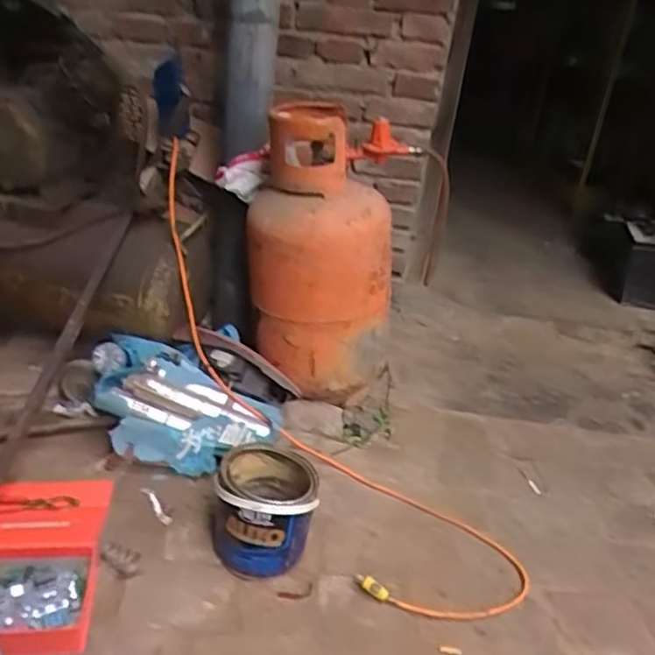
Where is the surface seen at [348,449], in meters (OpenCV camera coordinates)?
(0.044, 0.262, 1.380)

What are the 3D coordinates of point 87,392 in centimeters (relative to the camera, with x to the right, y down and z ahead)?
(-53.6, 14.5, 143.5)

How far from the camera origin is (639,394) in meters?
1.657

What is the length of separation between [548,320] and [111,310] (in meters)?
1.170

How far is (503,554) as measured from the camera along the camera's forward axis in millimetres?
1138

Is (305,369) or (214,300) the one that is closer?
(305,369)

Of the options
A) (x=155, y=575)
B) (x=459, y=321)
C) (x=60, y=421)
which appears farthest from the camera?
(x=459, y=321)

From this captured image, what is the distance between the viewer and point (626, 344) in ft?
5.730

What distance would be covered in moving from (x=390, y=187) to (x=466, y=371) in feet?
1.687

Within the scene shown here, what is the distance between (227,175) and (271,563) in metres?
0.846

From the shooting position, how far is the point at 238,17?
1.489 m

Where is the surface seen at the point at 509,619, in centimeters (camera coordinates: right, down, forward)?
(28.8, 46.3, 102.1)

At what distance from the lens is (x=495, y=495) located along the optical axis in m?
1.283

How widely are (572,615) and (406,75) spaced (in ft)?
3.504

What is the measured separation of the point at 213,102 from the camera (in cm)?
162.2

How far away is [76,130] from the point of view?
139.9 cm

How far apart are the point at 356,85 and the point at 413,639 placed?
119.9 cm

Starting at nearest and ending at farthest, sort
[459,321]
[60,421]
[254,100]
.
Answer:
[60,421], [254,100], [459,321]

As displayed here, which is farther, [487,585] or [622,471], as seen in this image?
[622,471]

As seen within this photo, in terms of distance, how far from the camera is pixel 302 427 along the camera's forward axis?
140.6 centimetres

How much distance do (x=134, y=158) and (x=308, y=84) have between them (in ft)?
1.554

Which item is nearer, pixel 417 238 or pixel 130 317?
pixel 130 317

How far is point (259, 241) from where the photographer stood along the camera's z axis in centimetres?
136.2
